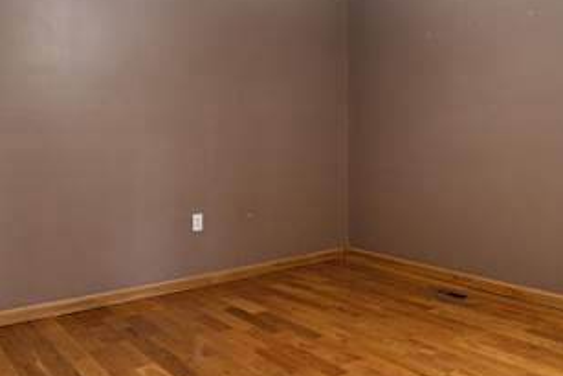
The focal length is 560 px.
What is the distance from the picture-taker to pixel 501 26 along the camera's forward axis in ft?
11.3

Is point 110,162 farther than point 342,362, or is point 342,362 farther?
point 110,162

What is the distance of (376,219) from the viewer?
4439mm

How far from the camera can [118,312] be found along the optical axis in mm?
3431

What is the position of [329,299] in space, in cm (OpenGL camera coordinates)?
(31, -70, -357)

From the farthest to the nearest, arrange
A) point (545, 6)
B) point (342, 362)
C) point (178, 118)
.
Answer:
point (178, 118) > point (545, 6) > point (342, 362)

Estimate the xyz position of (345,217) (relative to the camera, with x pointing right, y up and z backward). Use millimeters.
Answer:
(550, -237, -4706)

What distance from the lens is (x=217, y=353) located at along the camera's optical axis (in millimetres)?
2751

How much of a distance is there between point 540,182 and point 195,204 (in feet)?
7.38

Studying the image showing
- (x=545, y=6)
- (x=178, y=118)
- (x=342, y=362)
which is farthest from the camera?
(x=178, y=118)

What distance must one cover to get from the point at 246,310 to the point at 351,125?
1.93 meters

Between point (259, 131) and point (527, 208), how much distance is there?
6.40 feet

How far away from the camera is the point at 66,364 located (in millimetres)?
2677

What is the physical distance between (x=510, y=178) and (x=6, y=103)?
9.91 ft

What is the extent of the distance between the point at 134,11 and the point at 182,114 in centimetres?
73

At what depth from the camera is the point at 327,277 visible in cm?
411

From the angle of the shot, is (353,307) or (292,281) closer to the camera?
(353,307)

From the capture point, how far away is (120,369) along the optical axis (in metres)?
2.59

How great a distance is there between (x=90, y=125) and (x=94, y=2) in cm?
75

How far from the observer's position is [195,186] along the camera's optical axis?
3.89 m

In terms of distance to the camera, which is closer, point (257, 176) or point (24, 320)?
point (24, 320)

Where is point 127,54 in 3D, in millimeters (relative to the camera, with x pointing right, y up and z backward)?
(-968, 857, -3551)
